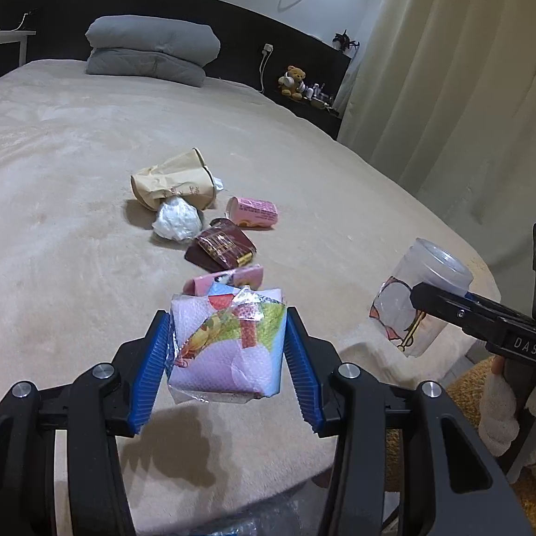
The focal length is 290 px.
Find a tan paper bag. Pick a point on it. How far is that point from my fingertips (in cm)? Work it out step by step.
Where the fingertips would meet: at (227, 321), depth ≈ 13.1 cm
Tan paper bag: at (184, 176), depth ≈ 31.0 cm
Forward = object depth - fingertip depth = 31.0 - 13.1 = 17.9 cm
Right of the fingertips ≈ -4.9 cm
Down from the fingertips ≈ -11.3 cm
Total distance = √(forward² + right² + down²) = √(17.9² + (-4.9)² + (-11.3)²) = 21.7 cm
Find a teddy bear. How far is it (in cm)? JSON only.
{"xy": [292, 82], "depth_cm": 183.7}
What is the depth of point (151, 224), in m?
0.31
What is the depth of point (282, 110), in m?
1.28
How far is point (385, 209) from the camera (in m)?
0.59
